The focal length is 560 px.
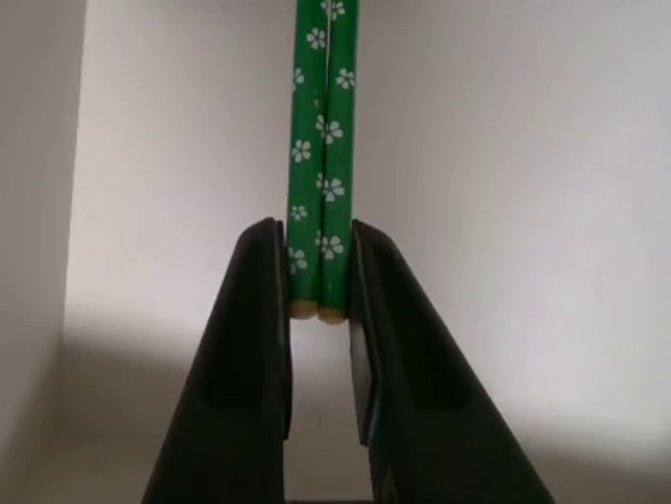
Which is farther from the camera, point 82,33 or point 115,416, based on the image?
point 115,416

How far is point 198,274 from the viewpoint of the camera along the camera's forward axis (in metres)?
0.24

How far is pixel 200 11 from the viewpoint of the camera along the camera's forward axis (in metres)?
0.19

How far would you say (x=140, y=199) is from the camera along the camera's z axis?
226mm

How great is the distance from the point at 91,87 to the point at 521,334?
20.3 centimetres

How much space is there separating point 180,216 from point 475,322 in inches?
5.23

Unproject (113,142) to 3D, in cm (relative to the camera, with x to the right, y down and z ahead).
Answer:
(-8.8, -4.4, 21.4)

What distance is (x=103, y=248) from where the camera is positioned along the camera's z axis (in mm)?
238

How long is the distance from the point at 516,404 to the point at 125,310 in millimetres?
188

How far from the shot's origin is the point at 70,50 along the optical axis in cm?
18.8

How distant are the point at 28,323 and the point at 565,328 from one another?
0.22m

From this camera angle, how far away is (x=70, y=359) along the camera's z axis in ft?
0.86

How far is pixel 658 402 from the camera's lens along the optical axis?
26.5cm

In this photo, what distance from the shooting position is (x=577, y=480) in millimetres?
291

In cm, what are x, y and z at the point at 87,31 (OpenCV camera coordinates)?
(-9.0, -8.0, 19.3)
